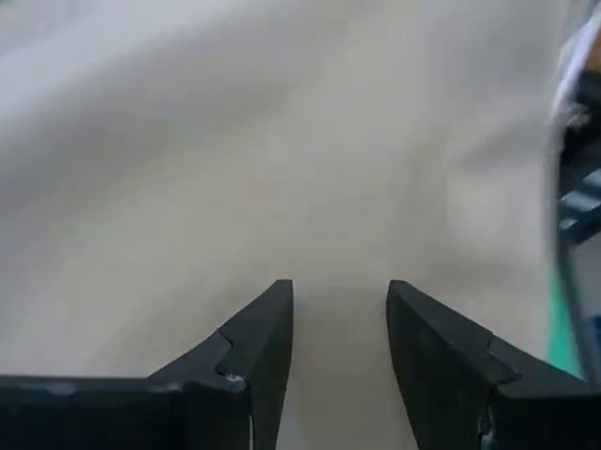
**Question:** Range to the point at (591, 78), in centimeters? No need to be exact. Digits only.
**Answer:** 45

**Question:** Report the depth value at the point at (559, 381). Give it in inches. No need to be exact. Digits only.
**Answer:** 2

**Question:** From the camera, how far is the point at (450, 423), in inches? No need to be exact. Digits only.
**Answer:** 3

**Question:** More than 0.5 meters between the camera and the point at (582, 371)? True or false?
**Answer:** False

